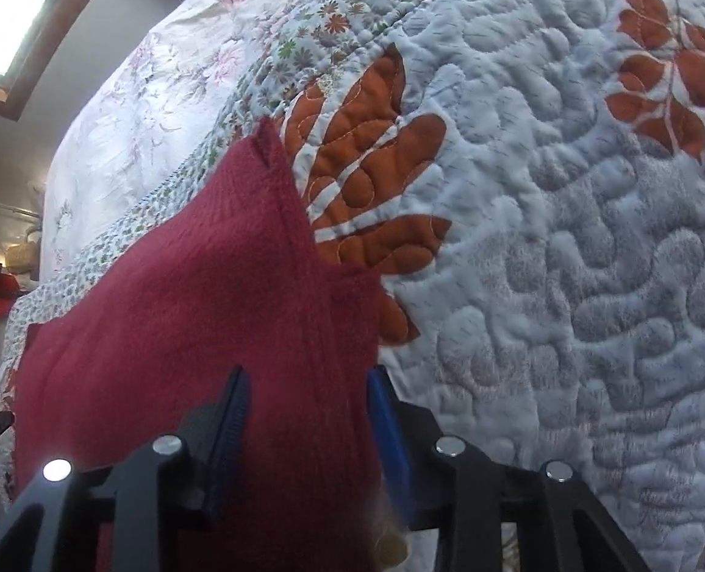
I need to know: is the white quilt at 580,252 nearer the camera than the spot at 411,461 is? Nope
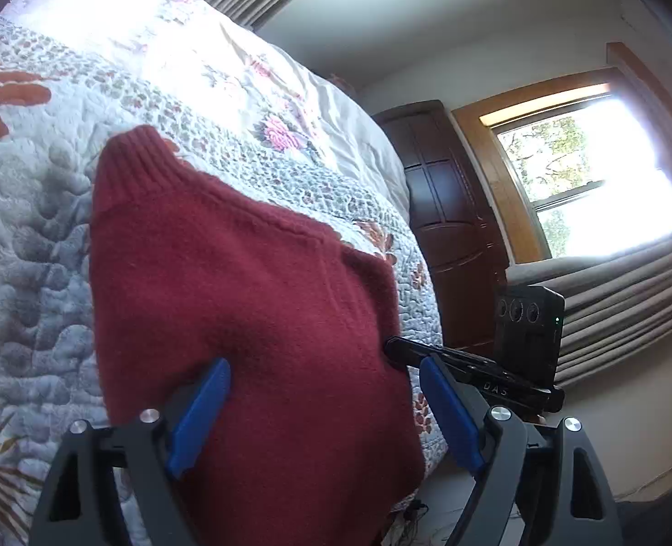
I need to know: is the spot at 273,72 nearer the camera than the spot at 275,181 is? Nope
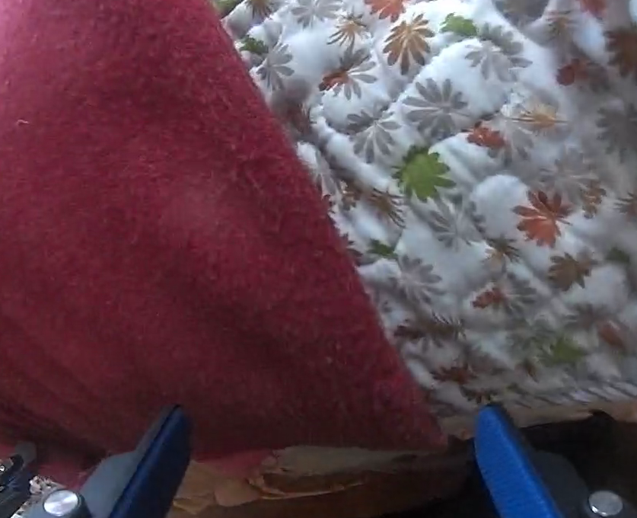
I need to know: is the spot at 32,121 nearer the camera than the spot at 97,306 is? Yep
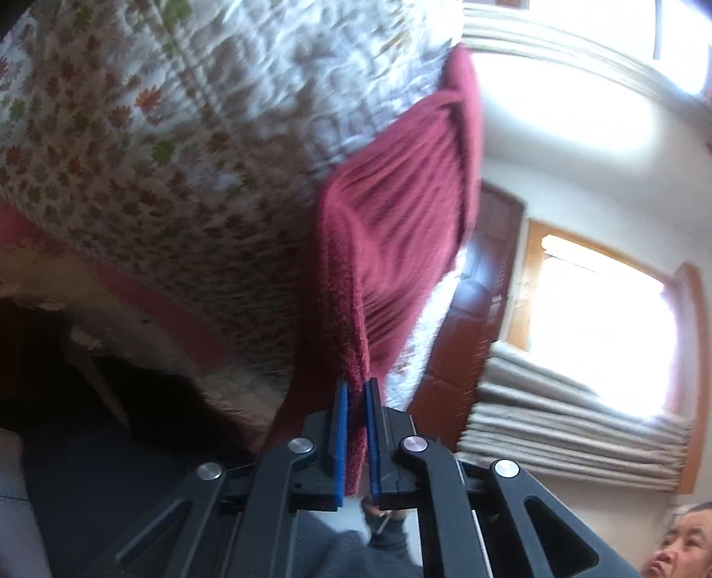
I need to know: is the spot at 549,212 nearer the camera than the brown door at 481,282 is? Nope
